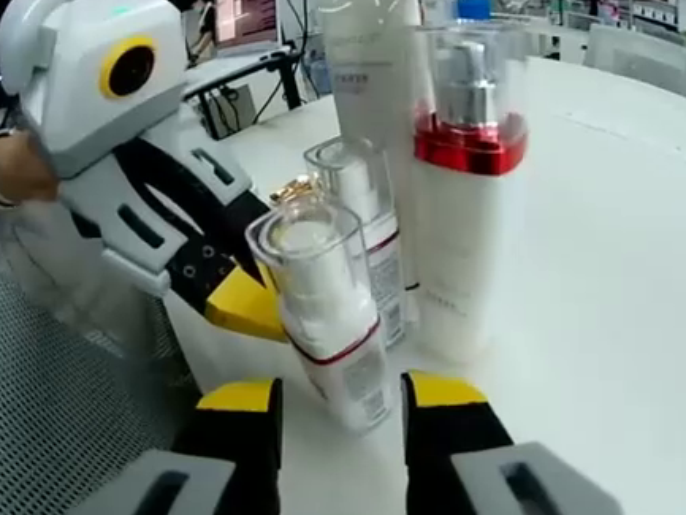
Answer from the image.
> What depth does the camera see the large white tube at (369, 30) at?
0.106 m.
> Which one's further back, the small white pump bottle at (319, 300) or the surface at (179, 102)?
The surface at (179, 102).
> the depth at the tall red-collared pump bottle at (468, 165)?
0.098 m.
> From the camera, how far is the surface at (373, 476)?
0.136 m.
